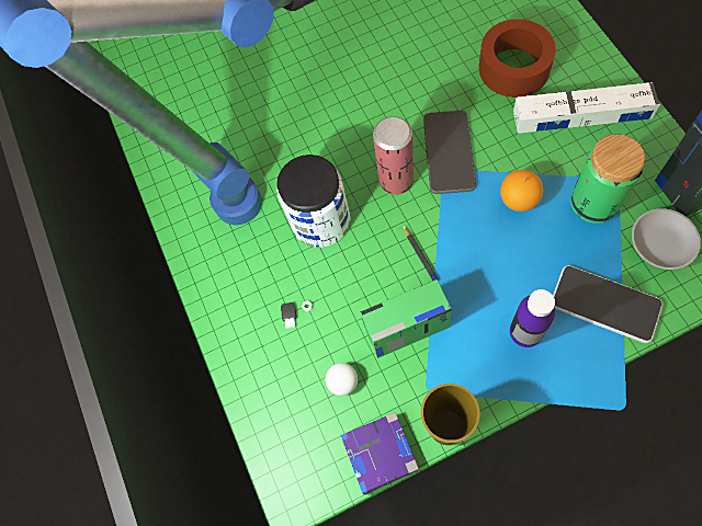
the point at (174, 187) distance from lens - 102.5 centimetres.
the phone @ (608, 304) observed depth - 87.4 centimetres.
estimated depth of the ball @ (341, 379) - 84.1 centimetres.
